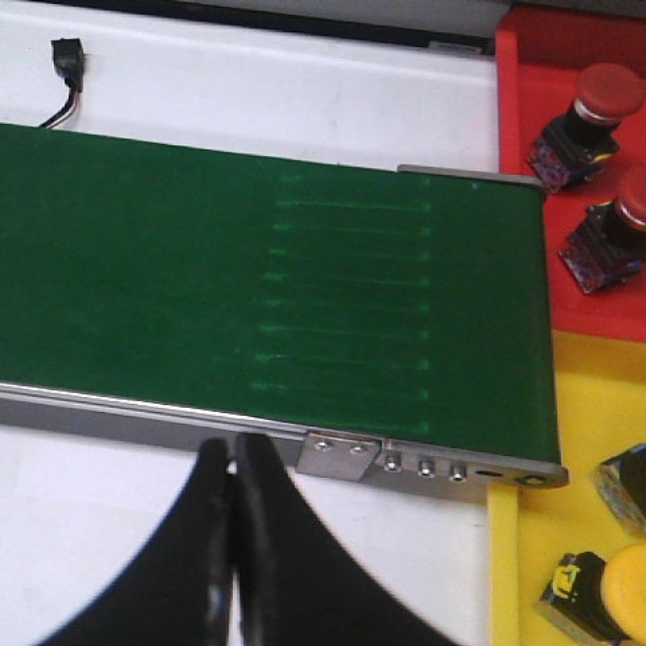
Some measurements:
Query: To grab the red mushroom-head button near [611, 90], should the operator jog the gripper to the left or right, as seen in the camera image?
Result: right
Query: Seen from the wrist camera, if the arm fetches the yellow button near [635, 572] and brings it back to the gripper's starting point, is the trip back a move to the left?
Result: yes
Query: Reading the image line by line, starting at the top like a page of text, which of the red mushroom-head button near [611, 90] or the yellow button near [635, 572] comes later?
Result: the yellow button
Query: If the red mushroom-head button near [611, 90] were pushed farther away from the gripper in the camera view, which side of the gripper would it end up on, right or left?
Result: right
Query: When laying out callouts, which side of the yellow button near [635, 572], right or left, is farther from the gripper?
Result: right
